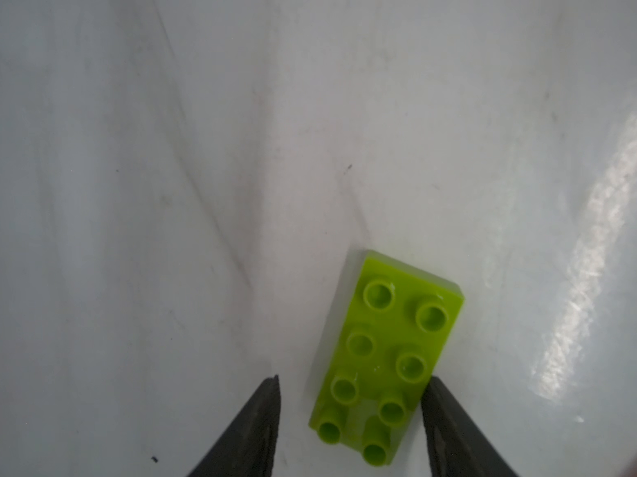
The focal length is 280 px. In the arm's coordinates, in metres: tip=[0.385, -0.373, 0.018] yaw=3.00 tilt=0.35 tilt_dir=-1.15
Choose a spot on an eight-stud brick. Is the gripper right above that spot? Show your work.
Eight-stud brick: pixel (386, 361)
Where the gripper would land: (352, 394)
Gap right in the picture: about 0.011 m
Gap up in the picture: about 0.016 m
Picture right, in the arm's axes = (cos(yaw), sin(yaw)) = (cos(3.00), sin(3.00)) = (-0.990, 0.141)
Picture up, in the arm's axes = (-sin(yaw), cos(yaw)) = (-0.141, -0.990)
Move = gap right * picture right + gap up * picture up = 0.011 * (-0.990, 0.141) + 0.016 * (-0.141, -0.990) = (-0.013, -0.014) m
Goal = tip + move = (0.385, -0.373) + (-0.013, -0.014) = (0.372, -0.387) m
Length of the move = sqrt((-0.013)^2 + (-0.014)^2) = 0.019 m
Lined up (within 0.02 m)? 0.019 < 0.02, so yes
